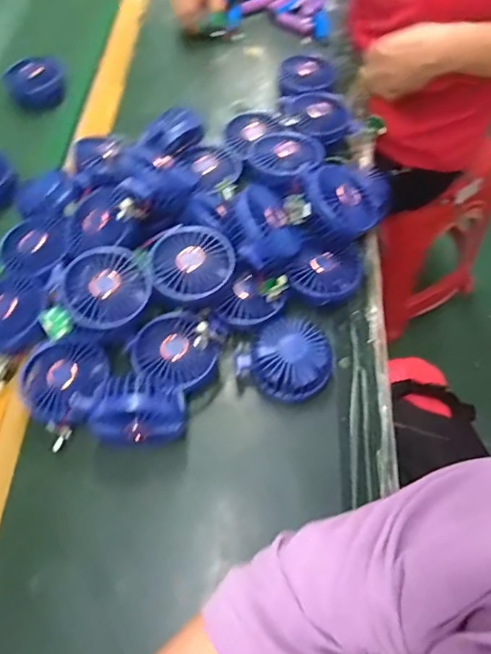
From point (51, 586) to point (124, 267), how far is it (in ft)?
1.02

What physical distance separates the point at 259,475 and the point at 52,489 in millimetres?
207

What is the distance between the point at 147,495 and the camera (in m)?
0.50

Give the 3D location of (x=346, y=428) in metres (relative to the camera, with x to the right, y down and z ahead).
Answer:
(0.105, 0.106, 0.525)

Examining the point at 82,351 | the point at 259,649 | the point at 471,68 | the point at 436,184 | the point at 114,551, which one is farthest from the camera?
the point at 436,184

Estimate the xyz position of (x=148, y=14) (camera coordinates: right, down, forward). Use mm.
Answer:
(-169, -545, 882)

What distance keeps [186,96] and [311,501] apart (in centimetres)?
70.1

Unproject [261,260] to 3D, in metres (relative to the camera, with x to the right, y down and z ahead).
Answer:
(0.017, -0.069, 0.525)

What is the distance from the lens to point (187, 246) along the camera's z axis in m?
0.54

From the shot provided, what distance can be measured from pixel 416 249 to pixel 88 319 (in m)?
0.83

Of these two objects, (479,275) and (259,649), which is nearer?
(259,649)

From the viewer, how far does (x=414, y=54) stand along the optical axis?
674 millimetres

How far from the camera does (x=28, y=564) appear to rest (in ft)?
1.54

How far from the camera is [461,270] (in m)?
1.37

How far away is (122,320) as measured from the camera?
506mm

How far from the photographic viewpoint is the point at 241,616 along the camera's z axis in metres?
0.38

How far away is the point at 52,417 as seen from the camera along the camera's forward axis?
0.50 meters

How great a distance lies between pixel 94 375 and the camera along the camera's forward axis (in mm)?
510

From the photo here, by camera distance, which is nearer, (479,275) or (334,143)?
(334,143)

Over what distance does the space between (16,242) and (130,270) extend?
170 mm

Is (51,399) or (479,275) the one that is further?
(479,275)

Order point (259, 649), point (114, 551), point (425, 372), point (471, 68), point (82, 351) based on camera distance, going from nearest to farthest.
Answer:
1. point (259, 649)
2. point (114, 551)
3. point (82, 351)
4. point (471, 68)
5. point (425, 372)

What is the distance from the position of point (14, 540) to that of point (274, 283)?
362 mm
